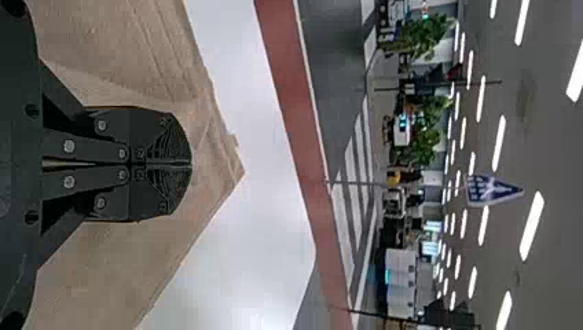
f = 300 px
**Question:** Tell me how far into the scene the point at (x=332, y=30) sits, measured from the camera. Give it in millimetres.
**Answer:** About 4034 millimetres

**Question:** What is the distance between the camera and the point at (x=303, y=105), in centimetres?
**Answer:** About 319.2 centimetres

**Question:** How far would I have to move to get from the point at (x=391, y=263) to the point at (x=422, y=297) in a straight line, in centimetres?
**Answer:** About 246.4 centimetres

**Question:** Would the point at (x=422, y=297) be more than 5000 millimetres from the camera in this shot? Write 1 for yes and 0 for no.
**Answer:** 1

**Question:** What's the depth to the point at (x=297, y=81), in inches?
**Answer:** About 119.5 inches

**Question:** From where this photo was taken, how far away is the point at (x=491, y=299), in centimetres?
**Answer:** About 599.2 centimetres

